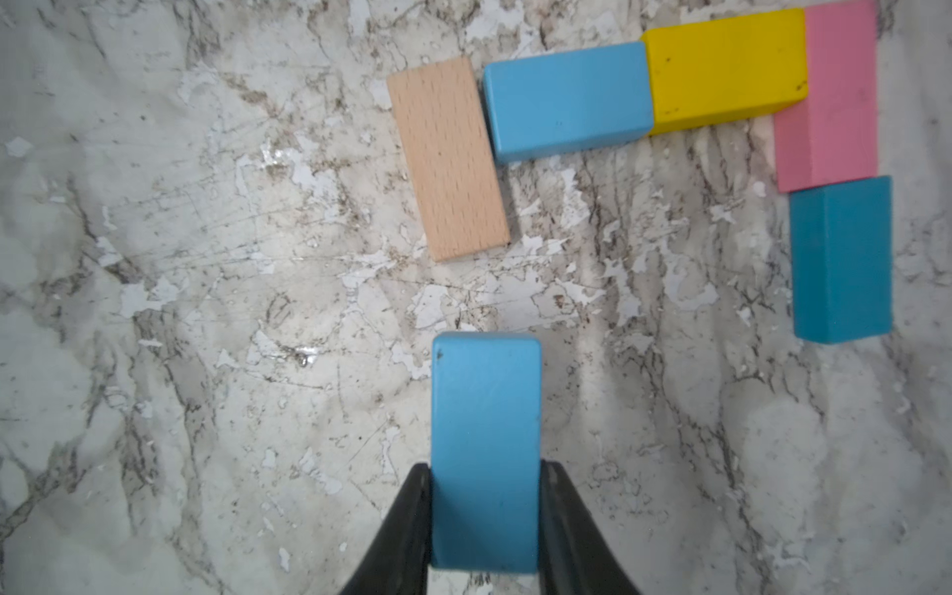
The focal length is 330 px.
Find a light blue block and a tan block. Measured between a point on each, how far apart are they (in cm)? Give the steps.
Light blue block: at (487, 412), depth ≈ 8.5 cm
Tan block: at (447, 157), depth ≈ 11.4 cm
Gap in the image plane ≈ 7.3 cm
Depth gap = 11.4 - 8.5 = 2.9 cm
Distance = √(gap in the image plane² + depth gap²) = √(7.3² + 2.9²) = 7.9 cm
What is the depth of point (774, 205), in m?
0.142
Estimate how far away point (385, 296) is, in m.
0.131
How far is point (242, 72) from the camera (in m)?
0.119
